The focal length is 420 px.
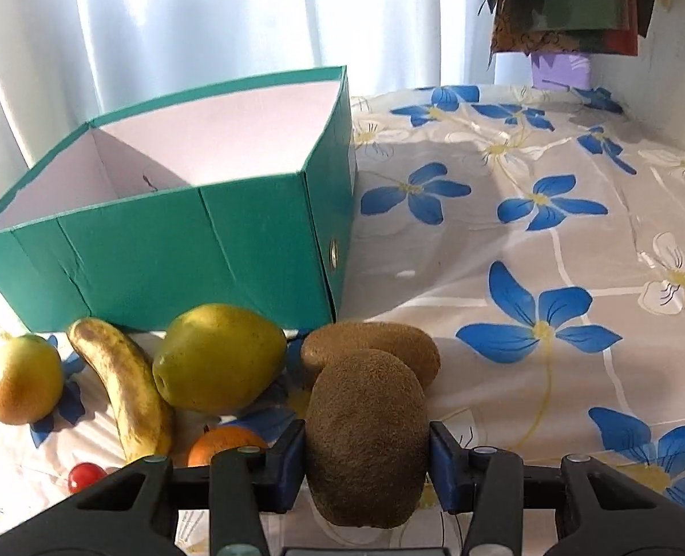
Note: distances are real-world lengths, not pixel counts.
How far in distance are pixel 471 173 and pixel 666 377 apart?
25.5 cm

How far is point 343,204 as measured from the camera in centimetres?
29.9

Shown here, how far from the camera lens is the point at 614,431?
0.186 m

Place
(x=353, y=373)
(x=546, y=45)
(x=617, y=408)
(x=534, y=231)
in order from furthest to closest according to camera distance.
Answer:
1. (x=546, y=45)
2. (x=534, y=231)
3. (x=617, y=408)
4. (x=353, y=373)

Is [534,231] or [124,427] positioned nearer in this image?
[124,427]

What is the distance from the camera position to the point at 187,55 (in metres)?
0.506

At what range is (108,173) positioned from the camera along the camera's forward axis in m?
0.424

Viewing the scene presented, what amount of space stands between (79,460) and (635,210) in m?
0.482

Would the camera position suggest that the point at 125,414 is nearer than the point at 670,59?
Yes

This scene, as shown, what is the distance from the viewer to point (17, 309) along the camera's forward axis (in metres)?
0.284

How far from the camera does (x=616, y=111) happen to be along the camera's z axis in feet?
1.658

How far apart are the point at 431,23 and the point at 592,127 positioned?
26.0 cm

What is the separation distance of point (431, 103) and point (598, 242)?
312 mm

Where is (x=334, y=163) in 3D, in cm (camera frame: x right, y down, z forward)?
(-0.5, -7.2, 26.3)

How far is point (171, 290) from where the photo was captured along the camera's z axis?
24.8 centimetres

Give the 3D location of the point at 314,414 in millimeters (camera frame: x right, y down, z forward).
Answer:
(-8, 39, 118)

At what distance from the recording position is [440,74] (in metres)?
0.580
